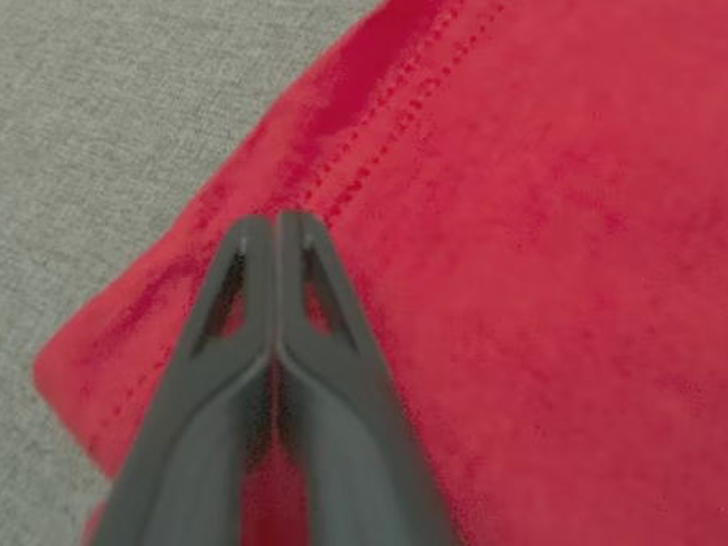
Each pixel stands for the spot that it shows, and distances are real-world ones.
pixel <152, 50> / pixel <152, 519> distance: 14.2 cm
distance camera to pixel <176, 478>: 6.8 cm
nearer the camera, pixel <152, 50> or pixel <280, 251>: Pixel <280, 251>
